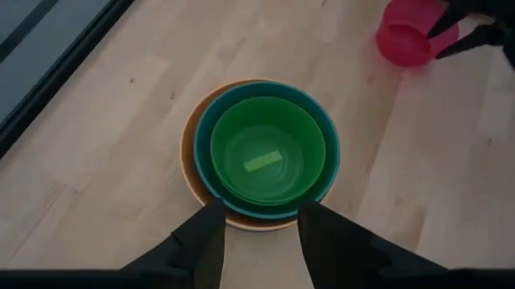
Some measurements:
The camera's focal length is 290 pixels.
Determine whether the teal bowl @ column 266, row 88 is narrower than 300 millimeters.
Yes.
